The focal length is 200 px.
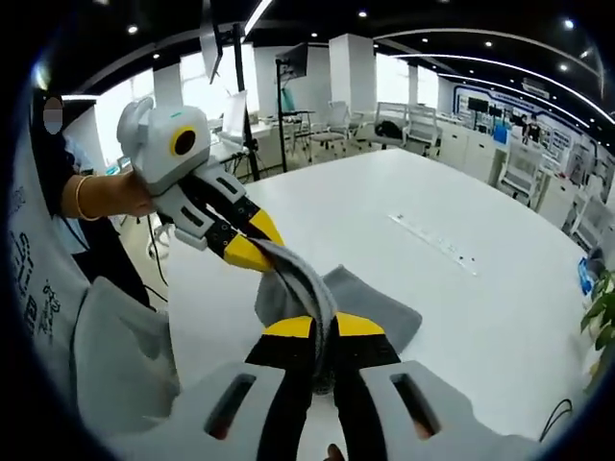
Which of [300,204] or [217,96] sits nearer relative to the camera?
[300,204]

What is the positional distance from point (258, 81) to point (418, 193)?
484.3 centimetres

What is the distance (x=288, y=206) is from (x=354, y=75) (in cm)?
427.4

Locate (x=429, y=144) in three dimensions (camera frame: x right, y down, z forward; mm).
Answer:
(1508, -1077, 2333)

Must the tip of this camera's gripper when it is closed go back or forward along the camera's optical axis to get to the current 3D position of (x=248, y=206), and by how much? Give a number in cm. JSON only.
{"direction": "forward", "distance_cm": 6.1}

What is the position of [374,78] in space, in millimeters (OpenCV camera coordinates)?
(1279, -3322, 3661)

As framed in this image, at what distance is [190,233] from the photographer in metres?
0.149

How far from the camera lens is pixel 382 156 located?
952mm

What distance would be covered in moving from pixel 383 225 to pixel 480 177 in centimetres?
235.4

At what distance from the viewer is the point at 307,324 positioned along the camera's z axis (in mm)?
93

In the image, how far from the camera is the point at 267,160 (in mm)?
3103

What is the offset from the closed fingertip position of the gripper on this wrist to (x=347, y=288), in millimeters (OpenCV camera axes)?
(38, 54, 201)

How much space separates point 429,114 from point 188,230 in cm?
304.4

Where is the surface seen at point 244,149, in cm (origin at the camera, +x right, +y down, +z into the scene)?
(-29.5, -29.7, 74.1)

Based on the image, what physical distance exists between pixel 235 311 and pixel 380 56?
631.4cm

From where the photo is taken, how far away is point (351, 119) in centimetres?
349.7

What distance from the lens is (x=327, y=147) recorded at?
3.256 m

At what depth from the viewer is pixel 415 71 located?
456.2cm

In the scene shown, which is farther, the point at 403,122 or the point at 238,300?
the point at 403,122

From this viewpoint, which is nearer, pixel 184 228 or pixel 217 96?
pixel 184 228

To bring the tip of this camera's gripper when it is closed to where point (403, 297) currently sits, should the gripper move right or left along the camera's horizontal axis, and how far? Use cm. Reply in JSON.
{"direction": "right", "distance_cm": 13.6}

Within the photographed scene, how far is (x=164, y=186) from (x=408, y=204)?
59.1 cm

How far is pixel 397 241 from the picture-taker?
0.438m

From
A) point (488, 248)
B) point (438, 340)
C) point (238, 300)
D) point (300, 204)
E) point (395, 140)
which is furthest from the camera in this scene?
point (395, 140)

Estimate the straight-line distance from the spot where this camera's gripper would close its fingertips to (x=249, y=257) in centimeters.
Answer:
8.2

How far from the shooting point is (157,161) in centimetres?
11.9

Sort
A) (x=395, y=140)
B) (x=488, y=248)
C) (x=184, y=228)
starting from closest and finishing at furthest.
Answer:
(x=184, y=228) → (x=488, y=248) → (x=395, y=140)
